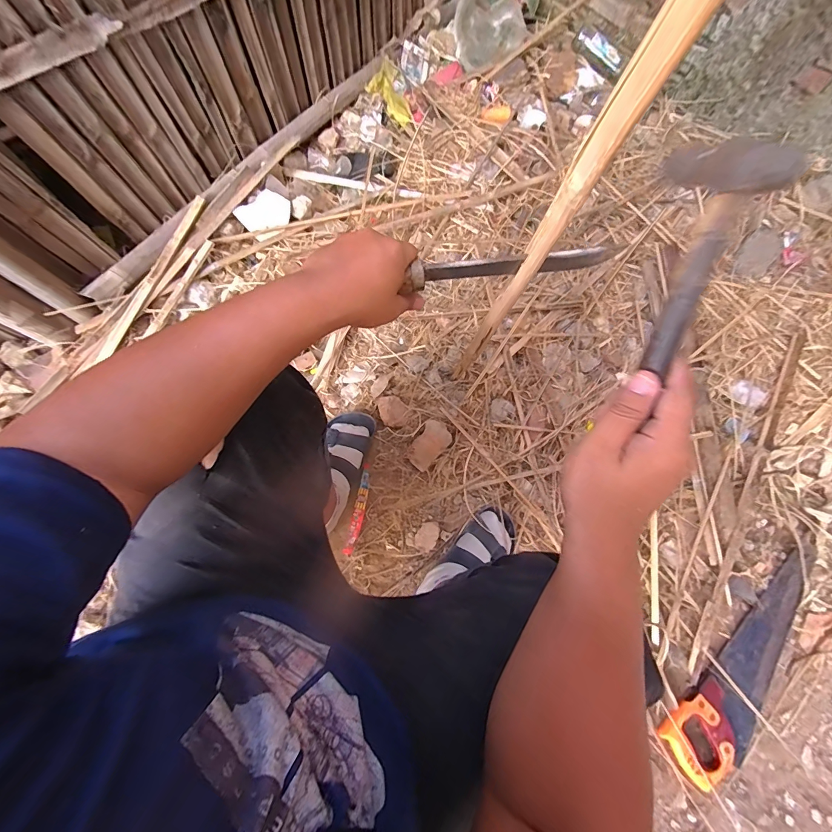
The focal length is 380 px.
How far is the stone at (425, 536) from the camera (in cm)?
75.7
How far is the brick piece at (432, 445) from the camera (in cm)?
77.9
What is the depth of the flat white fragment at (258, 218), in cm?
83.8
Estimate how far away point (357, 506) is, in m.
0.771
